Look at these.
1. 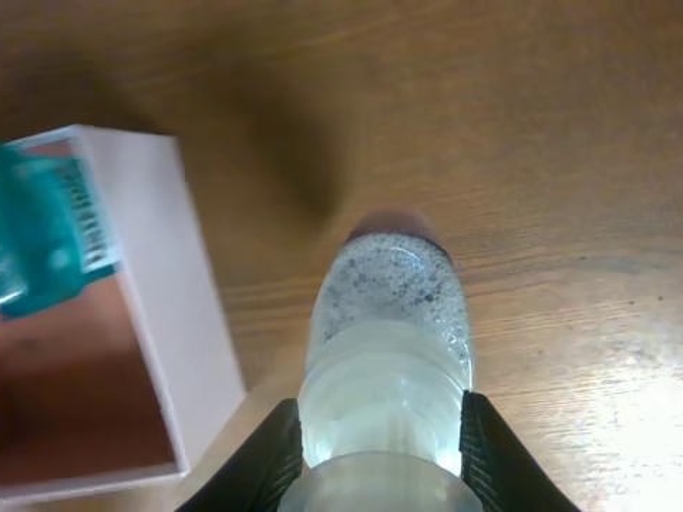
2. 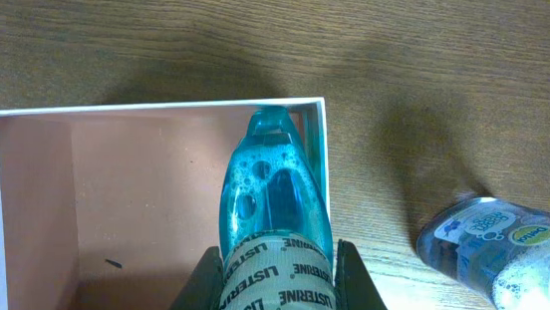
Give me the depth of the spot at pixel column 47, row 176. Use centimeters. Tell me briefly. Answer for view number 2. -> Around 22.8 cm.
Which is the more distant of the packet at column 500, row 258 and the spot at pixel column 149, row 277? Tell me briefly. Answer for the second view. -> Farther: the spot at pixel column 149, row 277
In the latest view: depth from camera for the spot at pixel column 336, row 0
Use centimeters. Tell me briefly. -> Roughly 27.2 cm.
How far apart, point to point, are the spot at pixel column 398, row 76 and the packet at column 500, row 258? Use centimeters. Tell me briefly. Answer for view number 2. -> approx 15.4 cm
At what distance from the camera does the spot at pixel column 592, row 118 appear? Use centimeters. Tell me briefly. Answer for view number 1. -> Maybe 27.0 cm.
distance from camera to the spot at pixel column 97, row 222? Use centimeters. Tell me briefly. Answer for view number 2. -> Approximately 26.3 cm.
